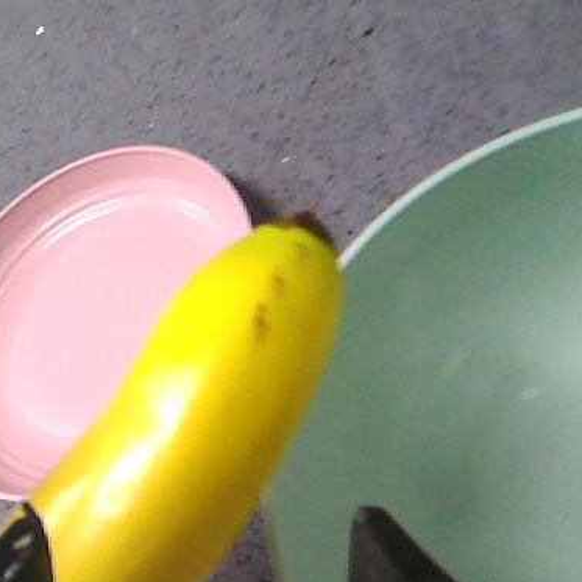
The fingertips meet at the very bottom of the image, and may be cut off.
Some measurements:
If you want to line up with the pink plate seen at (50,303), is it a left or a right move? From what I can see, left.
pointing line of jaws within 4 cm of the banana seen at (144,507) yes
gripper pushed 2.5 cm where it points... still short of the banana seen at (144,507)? yes
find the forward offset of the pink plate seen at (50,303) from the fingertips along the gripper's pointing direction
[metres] About 0.312 m along the axis.
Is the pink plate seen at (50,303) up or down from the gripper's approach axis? You'd move down.
